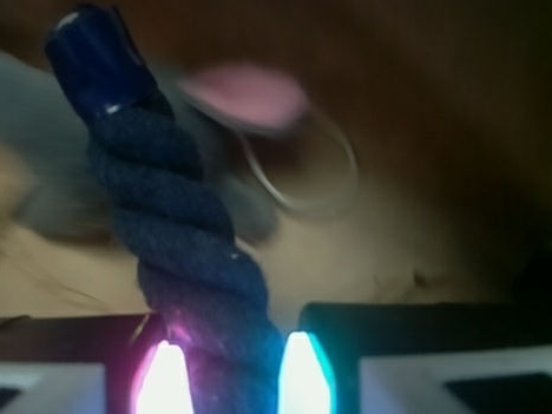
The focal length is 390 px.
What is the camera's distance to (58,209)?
0.383 ft

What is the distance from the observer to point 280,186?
121 mm

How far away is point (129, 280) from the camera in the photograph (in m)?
0.115

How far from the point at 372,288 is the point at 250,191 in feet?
0.149

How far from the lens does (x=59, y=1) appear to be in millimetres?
114

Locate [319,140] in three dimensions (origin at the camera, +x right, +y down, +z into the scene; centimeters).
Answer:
(1.3, -2.0, 12.3)

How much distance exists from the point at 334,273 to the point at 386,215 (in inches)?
0.91

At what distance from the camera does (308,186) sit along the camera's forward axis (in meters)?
0.121

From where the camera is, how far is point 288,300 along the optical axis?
0.381 feet

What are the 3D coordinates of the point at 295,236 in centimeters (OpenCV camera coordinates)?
(0.6, 0.9, 11.9)

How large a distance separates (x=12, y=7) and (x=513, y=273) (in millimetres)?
182

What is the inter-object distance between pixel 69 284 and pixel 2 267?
24 millimetres

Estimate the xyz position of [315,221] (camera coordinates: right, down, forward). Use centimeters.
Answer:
(1.2, 0.4, 12.0)

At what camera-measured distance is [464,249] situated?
0.388 ft

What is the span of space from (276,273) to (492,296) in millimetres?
62

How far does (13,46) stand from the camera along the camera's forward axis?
12.4 centimetres

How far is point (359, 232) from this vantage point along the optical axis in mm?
120

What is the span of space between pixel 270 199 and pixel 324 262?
2.5 cm
